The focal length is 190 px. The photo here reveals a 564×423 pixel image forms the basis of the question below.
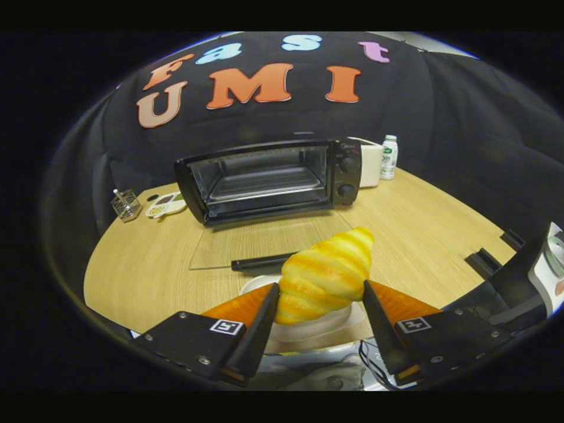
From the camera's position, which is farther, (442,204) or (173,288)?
(442,204)

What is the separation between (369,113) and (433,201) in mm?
675

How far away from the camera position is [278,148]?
33.6 centimetres

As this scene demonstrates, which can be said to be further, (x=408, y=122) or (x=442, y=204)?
(x=408, y=122)

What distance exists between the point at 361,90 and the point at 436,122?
0.553 metres

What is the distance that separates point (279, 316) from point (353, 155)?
1.104ft

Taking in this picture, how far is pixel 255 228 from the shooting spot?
402 millimetres

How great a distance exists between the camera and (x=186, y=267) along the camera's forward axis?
31.9cm

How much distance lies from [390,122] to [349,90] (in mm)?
307

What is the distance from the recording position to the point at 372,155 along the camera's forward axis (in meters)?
0.476

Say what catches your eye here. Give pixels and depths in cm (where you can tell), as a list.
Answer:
- white plate [310,326]
- black toaster oven [269,180]: 47.1 cm
- yellow croissant [325,274]: 11.8 cm
- small wire basket [126,205]
- wooden table [421,235]: 30.4 cm
- white gadget [166,206]: 55.3 cm

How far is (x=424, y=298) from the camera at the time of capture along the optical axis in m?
0.187

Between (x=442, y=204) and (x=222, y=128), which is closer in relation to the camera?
(x=442, y=204)

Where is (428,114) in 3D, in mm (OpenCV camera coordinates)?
(819, -698, 748)

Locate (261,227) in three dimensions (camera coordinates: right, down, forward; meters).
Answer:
(-0.043, 0.038, 0.399)

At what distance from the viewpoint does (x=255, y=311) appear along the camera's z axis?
0.330 feet

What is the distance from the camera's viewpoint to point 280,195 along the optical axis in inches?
15.61

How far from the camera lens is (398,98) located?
0.720 m
